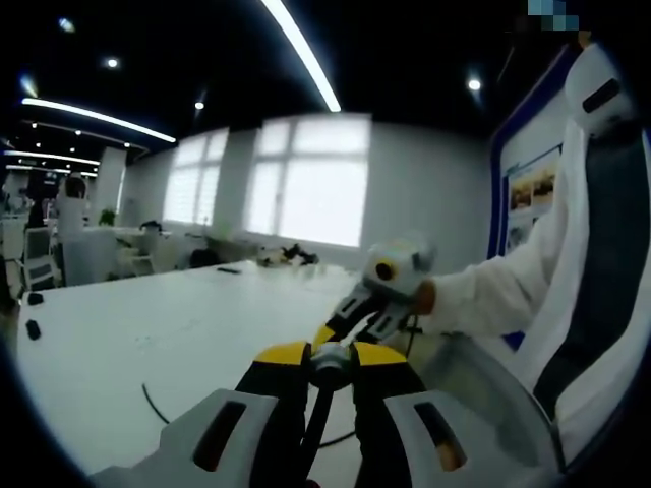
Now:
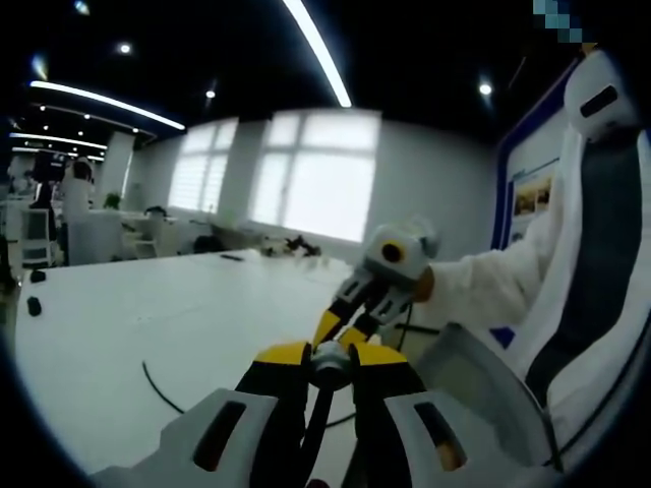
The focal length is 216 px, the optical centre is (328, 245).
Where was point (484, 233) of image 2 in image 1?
[481, 232]
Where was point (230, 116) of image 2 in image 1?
[220, 126]
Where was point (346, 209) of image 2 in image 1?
[341, 215]
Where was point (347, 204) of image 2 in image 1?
[342, 210]
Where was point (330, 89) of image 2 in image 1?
[318, 95]
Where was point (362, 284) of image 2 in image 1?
[360, 300]
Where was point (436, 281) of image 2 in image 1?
[438, 293]
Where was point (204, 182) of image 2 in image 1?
[198, 194]
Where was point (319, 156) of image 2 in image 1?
[312, 162]
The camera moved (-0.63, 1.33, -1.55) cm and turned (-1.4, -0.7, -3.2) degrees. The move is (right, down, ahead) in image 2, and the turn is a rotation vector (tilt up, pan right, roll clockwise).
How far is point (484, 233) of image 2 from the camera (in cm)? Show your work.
Match in image 1: (481, 232)
Lens distortion: too large to triangulate
Estimated depth ≈ 207.0 cm
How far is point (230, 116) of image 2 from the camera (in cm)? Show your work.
Match in image 1: (220, 126)
Lens distortion: too large to triangulate
Estimated depth ≈ 290.8 cm
